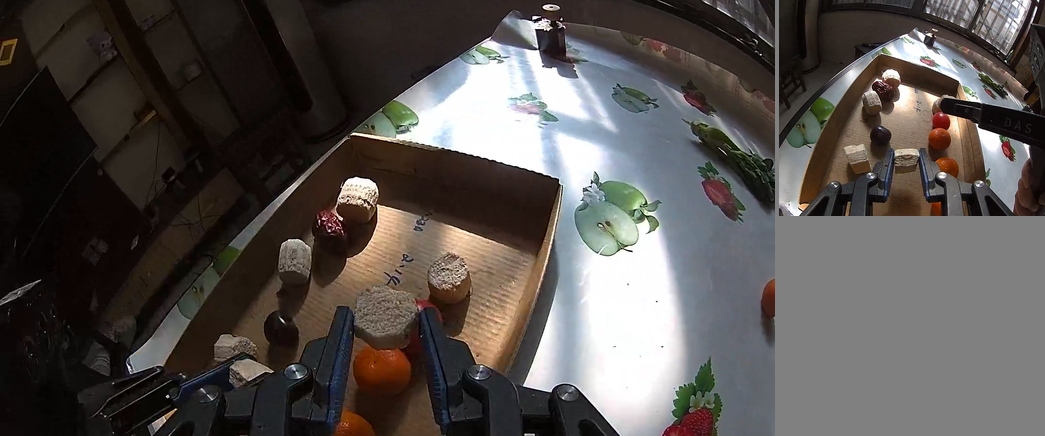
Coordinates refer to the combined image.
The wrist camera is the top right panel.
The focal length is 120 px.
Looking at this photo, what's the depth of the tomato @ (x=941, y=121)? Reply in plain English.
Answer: The camera sees the tomato @ (x=941, y=121) at a depth of 186 mm.
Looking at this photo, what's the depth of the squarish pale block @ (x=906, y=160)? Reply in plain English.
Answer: The camera sees the squarish pale block @ (x=906, y=160) at a depth of 106 mm.
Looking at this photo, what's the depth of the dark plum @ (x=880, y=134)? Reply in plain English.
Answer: The camera sees the dark plum @ (x=880, y=134) at a depth of 144 mm.
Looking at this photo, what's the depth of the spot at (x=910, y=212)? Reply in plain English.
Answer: The camera sees the spot at (x=910, y=212) at a depth of 105 mm.
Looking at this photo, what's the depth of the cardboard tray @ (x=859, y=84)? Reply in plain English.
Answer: The camera sees the cardboard tray @ (x=859, y=84) at a depth of 192 mm.
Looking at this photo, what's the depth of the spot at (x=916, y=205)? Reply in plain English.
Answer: The camera sees the spot at (x=916, y=205) at a depth of 113 mm.
